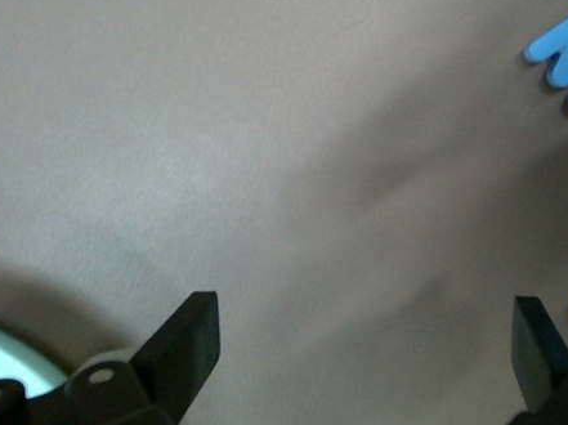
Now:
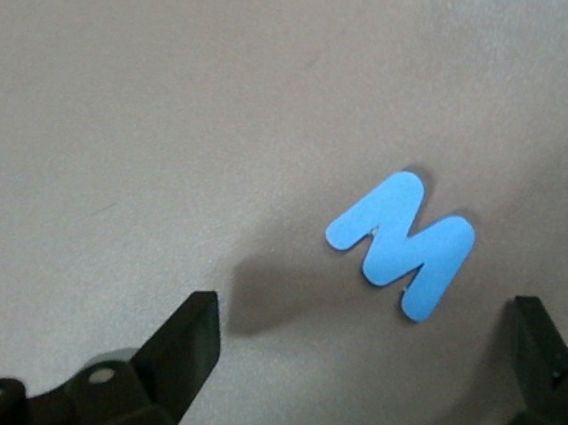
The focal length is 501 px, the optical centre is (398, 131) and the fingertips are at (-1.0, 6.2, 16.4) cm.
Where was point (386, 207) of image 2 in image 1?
out of view
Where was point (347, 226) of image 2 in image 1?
[542, 47]
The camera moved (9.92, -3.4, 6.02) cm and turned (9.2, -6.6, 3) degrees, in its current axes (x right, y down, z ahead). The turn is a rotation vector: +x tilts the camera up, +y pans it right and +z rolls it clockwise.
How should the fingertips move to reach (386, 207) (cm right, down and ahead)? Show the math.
Same point in image 1: out of view, so can't triangulate
Depth by eye ≈ 14.4 cm
Right of the camera = (x - centre x) × depth / focal length = (386 - 398) × 14.4 / 501 = -0.3 cm
Down from the camera = (y - centre y) × depth / focal length = (207 - 131) × 14.4 / 501 = 2.2 cm
Offset = (right, down, depth) - fingertips = (-0.3, 2.2, 14.4) - (-1.0, 6.2, 16.4) = (0.7, -4.0, -2.0) cm
Between the fingers? no
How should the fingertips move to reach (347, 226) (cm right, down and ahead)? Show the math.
Same point in image 1: (542, 47)
Lens distortion: small
Corrected for the turn = (542, 47) rotated by (-9.2, 6.6, -3) degrees = (602, 117)
Disparity in x = 602 - 347 = 255 px
Pixels from centre = 602 - 398 = 204 px
Depth = (focal length × move right - pixels from centre × move ahead) / disparity = (501 × 9.92 - 204 × 6.02) / 255 = (4969.92 - 1228.08) / 255 = 3741.84 / 255 = 14.7 cm
Right of the camera = (x - centre x) × depth / focal length = (347 - 398) × 14.7 / 501 = -1.5 cm
Down from the camera = (y - centre y) × depth / focal length = (226 - 131) × 14.7 / 501 = 2.8 cm
Offset = (right, down, depth) - fingertips = (-1.5, 2.8, 14.7) - (-1.0, 6.2, 16.4) = (-0.5, -3.4, -1.7) cm
Between the fingers? no
